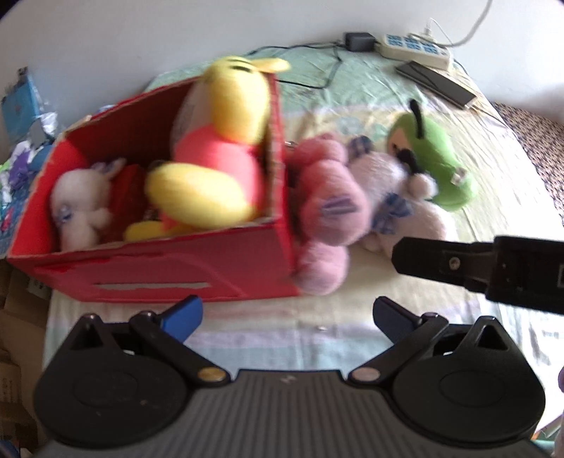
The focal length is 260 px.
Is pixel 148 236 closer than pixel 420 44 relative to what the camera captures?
Yes

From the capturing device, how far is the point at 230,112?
146 mm

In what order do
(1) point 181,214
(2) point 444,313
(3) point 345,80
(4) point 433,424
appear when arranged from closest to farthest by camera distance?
(4) point 433,424 < (1) point 181,214 < (2) point 444,313 < (3) point 345,80

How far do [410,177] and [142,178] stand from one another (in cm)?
31.1

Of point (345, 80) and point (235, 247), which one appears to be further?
point (345, 80)

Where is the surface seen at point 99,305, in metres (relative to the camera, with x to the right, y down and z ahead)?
(-0.233, 0.086, 0.249)

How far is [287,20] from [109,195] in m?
0.53

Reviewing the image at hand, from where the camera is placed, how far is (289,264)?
0.17 metres

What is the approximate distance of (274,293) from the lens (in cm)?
22.6

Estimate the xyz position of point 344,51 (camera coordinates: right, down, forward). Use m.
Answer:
(0.118, -0.408, 0.472)

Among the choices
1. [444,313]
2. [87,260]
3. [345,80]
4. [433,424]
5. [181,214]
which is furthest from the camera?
[345,80]

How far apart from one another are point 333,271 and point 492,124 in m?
0.41

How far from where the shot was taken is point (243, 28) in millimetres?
465

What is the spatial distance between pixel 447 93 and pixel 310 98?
25.1 centimetres

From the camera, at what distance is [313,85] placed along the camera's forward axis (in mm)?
405

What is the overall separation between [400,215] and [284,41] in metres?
0.54

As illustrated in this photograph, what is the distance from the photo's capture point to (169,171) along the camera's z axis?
108 millimetres

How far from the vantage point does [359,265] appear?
24.6 centimetres

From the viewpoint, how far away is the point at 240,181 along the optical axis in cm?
13.7

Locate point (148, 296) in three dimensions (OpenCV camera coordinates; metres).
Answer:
(-0.136, 0.059, 0.220)

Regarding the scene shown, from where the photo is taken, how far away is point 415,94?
373 millimetres

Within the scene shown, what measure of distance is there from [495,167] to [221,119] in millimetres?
364

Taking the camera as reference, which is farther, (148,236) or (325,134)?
(325,134)
